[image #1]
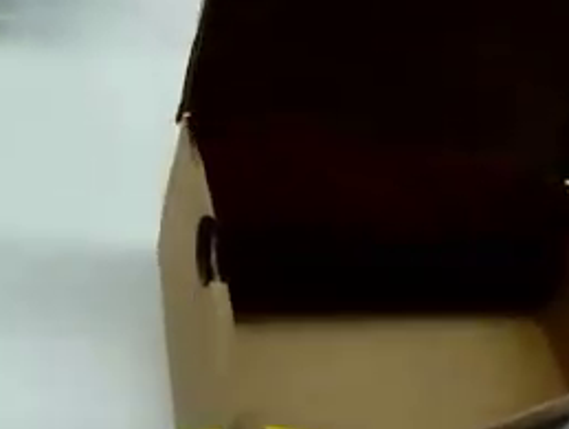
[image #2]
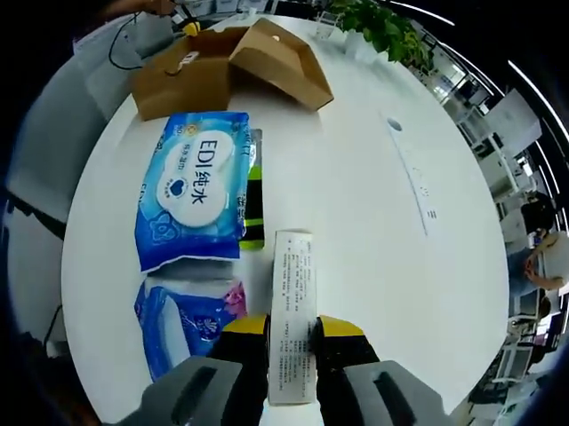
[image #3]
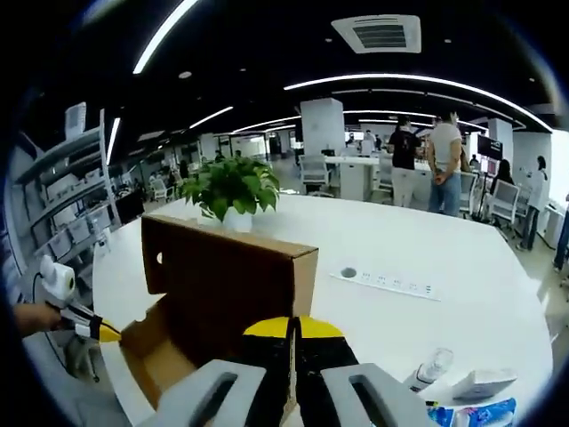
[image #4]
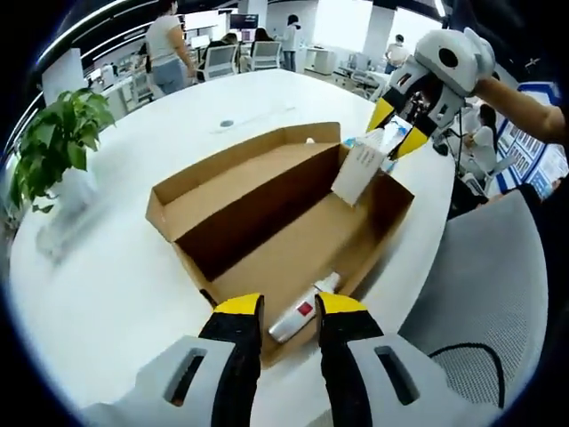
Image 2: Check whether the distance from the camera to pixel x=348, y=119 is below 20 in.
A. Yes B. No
A
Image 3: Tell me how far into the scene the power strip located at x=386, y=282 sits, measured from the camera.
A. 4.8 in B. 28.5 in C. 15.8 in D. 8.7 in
C
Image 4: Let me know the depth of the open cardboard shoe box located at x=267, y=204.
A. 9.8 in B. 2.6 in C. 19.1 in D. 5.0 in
A
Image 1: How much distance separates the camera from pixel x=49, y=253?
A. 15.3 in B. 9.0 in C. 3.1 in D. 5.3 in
B
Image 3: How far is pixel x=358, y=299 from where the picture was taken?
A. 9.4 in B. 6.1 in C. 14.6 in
C
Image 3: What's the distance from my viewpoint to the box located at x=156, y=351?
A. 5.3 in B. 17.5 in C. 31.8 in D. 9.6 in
D
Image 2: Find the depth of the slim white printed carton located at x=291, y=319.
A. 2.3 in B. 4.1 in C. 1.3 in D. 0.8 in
B
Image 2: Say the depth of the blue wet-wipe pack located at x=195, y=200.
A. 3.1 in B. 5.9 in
B
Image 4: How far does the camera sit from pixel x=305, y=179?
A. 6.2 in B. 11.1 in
B
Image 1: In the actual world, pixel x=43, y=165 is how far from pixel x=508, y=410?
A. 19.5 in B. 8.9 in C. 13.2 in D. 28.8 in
C
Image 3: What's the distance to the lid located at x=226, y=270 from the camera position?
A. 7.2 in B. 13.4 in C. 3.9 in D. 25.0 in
A
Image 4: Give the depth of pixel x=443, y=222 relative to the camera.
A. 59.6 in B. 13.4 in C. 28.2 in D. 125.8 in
B
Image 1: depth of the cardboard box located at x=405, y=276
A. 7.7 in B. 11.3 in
B
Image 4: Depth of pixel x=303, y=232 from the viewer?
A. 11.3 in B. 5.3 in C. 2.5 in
A
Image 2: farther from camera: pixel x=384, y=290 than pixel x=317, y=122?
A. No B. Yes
A
